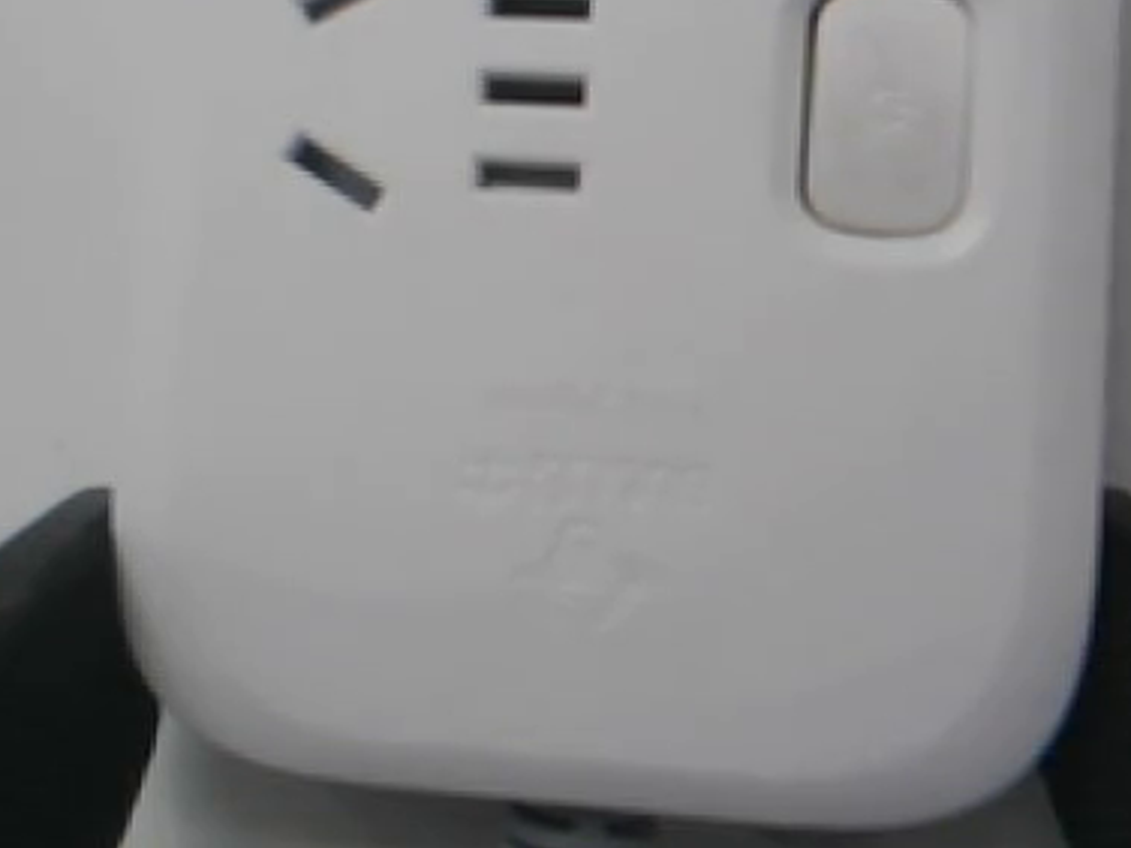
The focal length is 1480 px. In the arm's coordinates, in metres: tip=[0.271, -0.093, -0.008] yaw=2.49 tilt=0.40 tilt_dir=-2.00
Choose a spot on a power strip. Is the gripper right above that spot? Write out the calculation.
Power strip: at (615, 443)
Where the gripper would land: (613, 658)
Error right in the image ≈ 0.002 m
Error up in the image ≈ 0.019 m
Image right, in the arm's axes = (cos(yaw), sin(yaw)) = (cos(2.49), sin(2.49)) = (-0.795, 0.606)
Image up, in the arm's axes = (-sin(yaw), cos(yaw)) = (-0.606, -0.795)
Move = error right × image right + error up × image up = 0.002 × (-0.795, 0.606) + 0.019 × (-0.606, -0.795) = (-0.013, -0.014) m
New position = tip + move = (0.271, -0.093) + (-0.013, -0.014) = (0.258, -0.107) m
Length of the move = √((-0.013)² + (-0.014)²) = 0.019 m
Lined up (within 0.02 m)? 0.019 < 0.02, so yes
